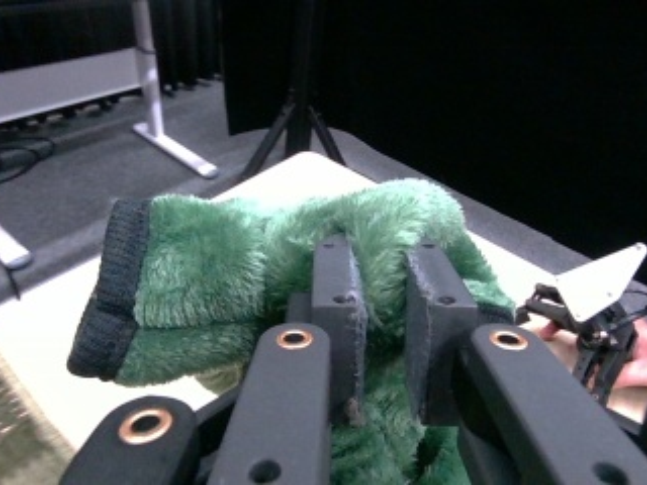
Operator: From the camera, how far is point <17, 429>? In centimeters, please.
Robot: 36.4 centimeters
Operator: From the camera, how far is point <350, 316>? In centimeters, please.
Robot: 7.8 centimeters
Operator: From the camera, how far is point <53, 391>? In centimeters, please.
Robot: 40.3 centimeters
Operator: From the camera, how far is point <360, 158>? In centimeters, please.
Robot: 210.7 centimeters
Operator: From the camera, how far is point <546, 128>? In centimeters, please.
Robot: 96.0 centimeters
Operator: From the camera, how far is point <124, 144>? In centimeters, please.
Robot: 191.2 centimeters
